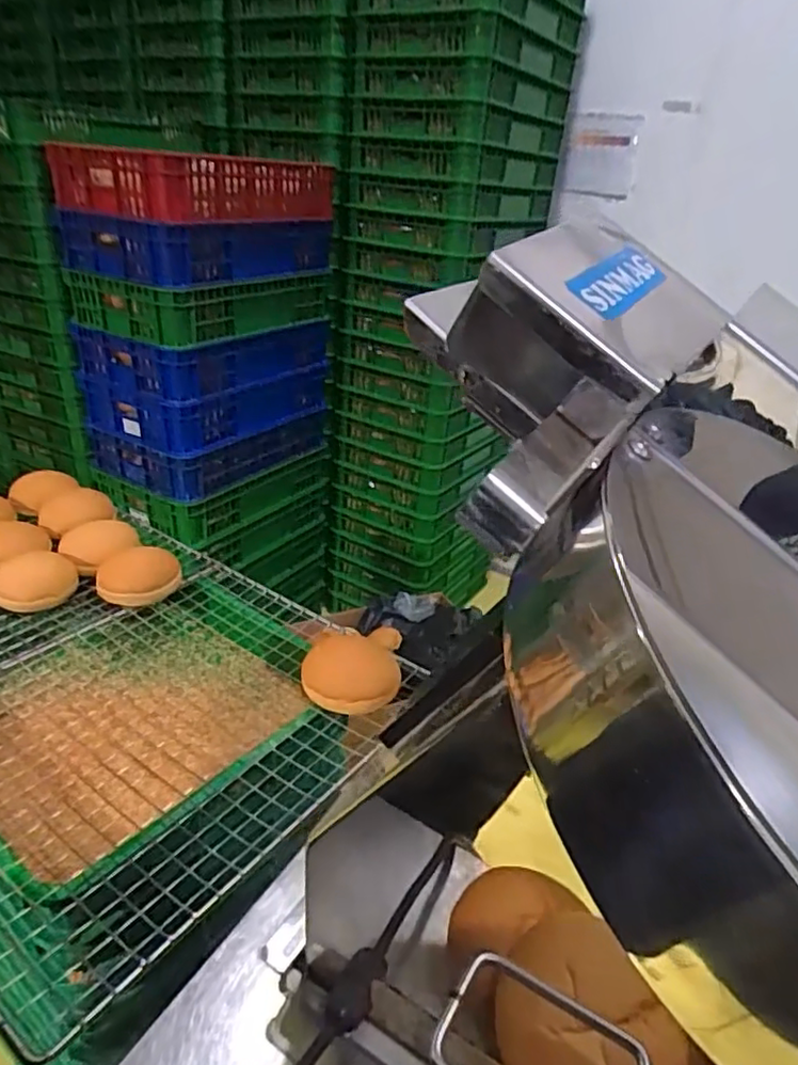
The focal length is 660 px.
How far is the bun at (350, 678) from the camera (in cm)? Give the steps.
Opposite edges: (300, 673), (401, 673)
True size ≈ 12.5 cm
Size in pixels = 401 - 300 = 101 px
Distance = focal length × true size / size in pixels = 660 × 12.5 / 101 = 81.7 cm
